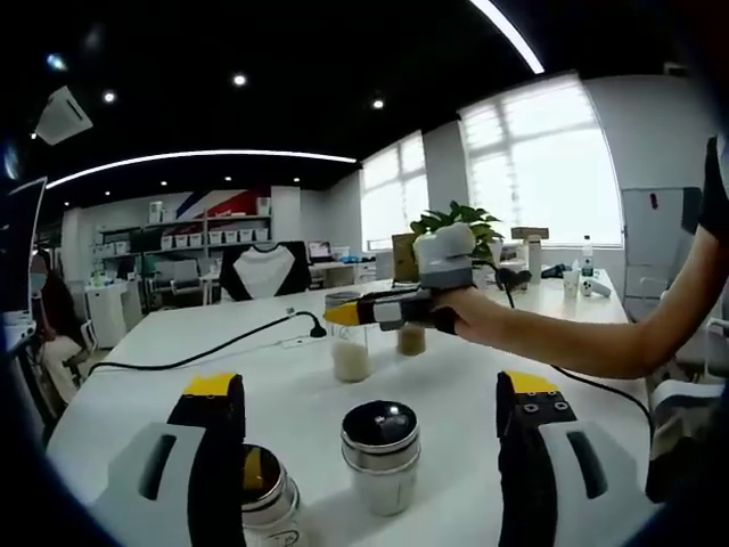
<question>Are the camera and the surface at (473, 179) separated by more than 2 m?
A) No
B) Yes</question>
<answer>B</answer>
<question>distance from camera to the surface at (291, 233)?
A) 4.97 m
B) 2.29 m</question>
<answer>A</answer>
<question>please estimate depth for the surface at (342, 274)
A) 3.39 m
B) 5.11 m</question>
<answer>A</answer>
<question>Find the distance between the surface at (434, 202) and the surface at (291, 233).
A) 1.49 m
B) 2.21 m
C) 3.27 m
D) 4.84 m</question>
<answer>C</answer>
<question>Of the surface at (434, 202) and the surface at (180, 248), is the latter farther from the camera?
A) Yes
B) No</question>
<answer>A</answer>
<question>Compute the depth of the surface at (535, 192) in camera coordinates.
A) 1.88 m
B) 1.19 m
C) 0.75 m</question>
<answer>A</answer>
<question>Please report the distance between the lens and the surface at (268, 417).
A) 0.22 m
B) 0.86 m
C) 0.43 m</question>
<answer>A</answer>
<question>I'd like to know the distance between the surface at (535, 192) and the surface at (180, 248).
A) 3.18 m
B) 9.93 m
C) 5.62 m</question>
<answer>C</answer>
